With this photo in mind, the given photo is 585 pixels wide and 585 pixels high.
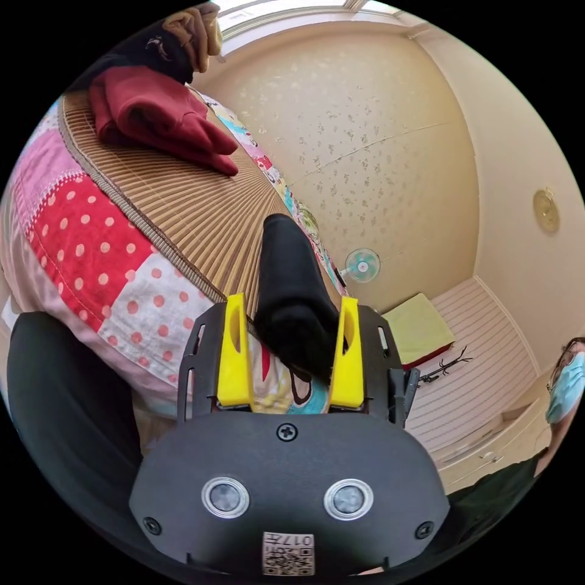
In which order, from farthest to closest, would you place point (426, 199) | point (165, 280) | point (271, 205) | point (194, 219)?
point (426, 199), point (271, 205), point (194, 219), point (165, 280)

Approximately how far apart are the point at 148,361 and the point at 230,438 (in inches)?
4.91

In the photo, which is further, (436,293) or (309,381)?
(436,293)

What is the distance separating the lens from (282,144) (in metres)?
1.311

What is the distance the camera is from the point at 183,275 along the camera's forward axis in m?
0.146

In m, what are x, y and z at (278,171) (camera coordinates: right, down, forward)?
(-0.178, -1.324, 1.501)

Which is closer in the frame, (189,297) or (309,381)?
(189,297)

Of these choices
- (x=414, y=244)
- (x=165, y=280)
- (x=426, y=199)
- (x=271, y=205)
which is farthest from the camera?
(x=414, y=244)

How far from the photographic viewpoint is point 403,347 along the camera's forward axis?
91.63 inches

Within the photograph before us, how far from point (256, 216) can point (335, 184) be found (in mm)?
1672

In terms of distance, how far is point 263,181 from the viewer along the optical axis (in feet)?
2.342

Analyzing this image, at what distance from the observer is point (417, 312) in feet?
8.298

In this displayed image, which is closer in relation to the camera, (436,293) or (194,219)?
(194,219)

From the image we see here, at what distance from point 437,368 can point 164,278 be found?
320.4cm

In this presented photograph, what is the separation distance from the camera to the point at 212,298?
171mm

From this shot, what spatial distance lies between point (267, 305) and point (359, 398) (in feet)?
0.496

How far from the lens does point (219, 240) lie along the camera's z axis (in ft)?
0.727

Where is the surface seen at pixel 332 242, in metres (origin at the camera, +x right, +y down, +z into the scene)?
(0.470, -0.714, 2.079)

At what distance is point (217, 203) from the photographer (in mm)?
255

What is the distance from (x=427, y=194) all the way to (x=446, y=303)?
2.151 meters

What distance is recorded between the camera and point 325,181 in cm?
159.6

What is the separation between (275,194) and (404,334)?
108.12 inches

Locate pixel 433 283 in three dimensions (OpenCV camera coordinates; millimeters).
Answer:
(2568, -279, 2571)
